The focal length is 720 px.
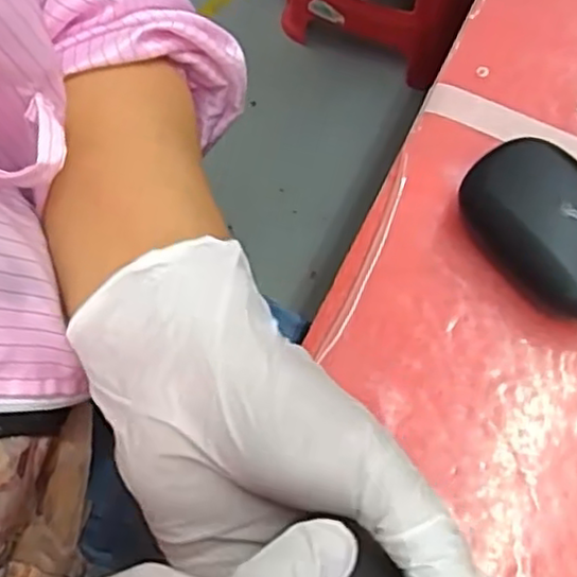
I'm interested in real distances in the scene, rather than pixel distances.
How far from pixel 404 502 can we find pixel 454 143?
21.3 cm

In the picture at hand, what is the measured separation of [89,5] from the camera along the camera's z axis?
0.875ft

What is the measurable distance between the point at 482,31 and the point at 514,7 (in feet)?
0.078

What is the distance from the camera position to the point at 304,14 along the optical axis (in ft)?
4.310

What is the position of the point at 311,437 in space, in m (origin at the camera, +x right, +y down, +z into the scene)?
(0.006, 0.040, 0.194)

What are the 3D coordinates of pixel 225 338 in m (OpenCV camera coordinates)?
(-0.018, 0.014, 0.204)

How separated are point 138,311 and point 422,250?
0.535 feet

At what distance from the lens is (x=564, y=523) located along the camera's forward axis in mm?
277

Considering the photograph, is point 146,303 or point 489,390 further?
point 489,390

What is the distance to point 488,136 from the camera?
351 millimetres

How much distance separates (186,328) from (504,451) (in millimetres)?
153

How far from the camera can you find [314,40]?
136.4 centimetres

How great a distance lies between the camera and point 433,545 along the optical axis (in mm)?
186

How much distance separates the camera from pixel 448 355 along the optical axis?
12.18 inches

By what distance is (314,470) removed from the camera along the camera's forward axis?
0.193 meters

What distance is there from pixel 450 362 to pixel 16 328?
178 mm

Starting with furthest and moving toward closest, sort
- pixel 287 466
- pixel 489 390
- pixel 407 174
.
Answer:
pixel 407 174
pixel 489 390
pixel 287 466

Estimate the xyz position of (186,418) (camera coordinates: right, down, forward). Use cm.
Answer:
(-2.8, 3.6, 20.2)

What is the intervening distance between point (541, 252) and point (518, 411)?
6.6 centimetres

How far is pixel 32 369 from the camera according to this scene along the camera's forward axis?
222mm

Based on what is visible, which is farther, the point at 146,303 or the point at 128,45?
the point at 128,45

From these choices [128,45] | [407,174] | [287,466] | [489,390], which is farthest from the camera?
[407,174]

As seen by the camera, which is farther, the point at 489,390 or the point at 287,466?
the point at 489,390
